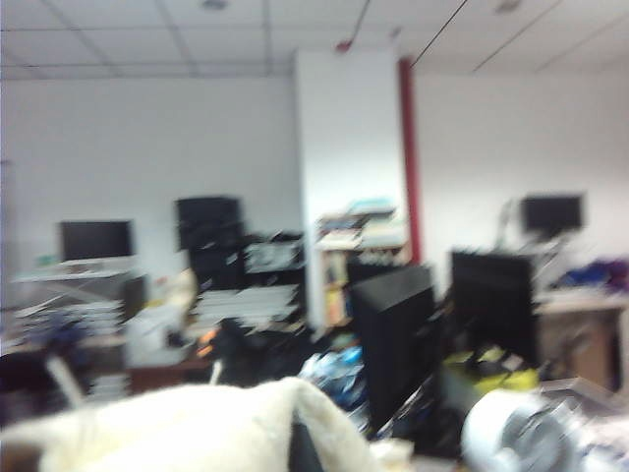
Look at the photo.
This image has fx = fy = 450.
How far from the camera would you say point x=339, y=114 is? Tell me briefly. The camera is 3.46 m from point x=339, y=114.
How far back from the lens is point x=415, y=234? Tell me briefly. About 3.78 m from the camera.
Which would the camera see as farther away: point x=267, y=281 or point x=309, y=355? Tell me briefly. Point x=267, y=281.
Depth of point x=465, y=170 from the viewer? Tell me briefly. Maybe 4.14 m.
